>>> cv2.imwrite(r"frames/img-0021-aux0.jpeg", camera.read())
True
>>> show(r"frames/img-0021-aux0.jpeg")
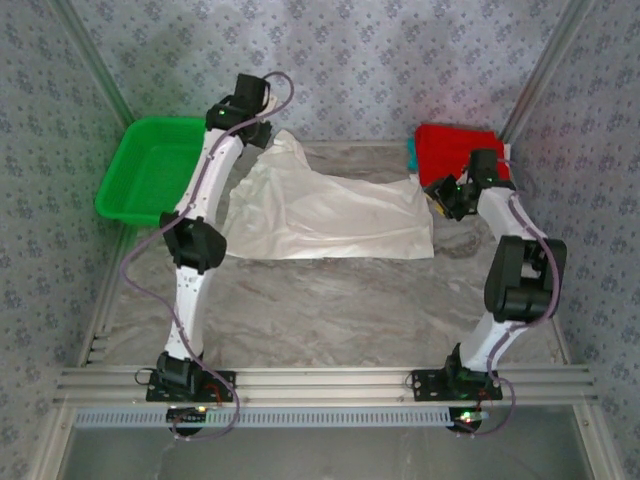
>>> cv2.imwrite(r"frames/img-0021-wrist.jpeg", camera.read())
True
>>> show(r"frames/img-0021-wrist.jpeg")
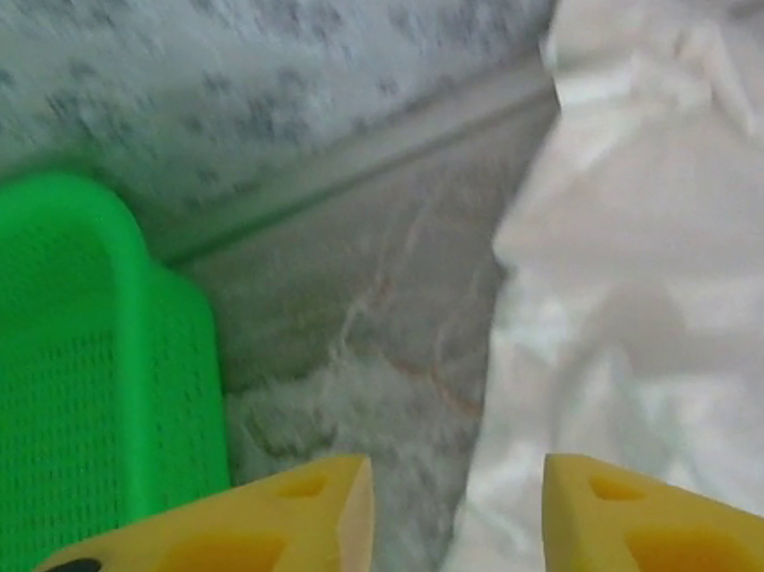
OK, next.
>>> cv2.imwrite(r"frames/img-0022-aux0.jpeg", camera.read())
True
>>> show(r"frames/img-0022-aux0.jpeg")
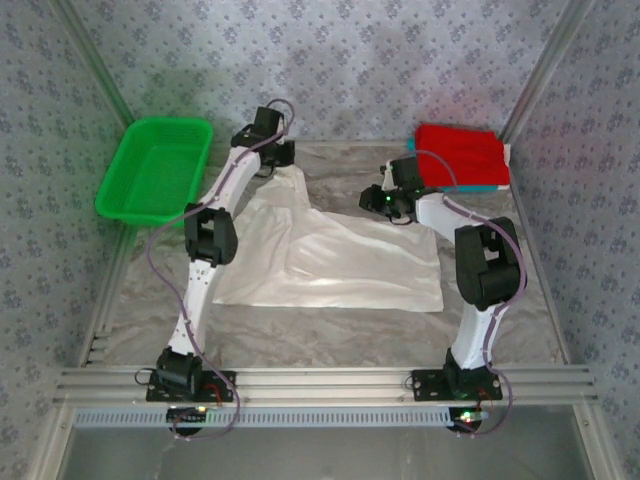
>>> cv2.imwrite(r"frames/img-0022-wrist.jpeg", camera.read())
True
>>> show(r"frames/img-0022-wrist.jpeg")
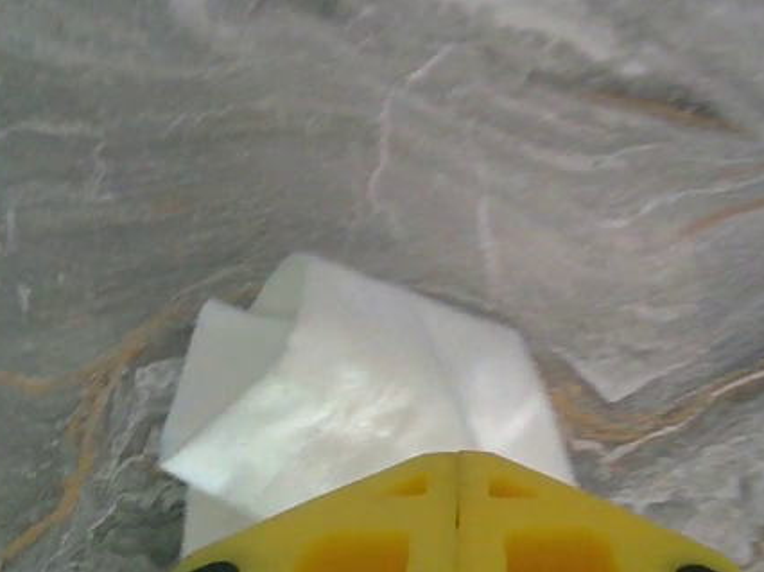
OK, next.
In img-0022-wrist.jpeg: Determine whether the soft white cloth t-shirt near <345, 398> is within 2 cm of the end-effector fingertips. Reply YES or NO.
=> NO
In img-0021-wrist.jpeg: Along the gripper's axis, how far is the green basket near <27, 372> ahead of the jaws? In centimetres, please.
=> 27.0 cm forward.
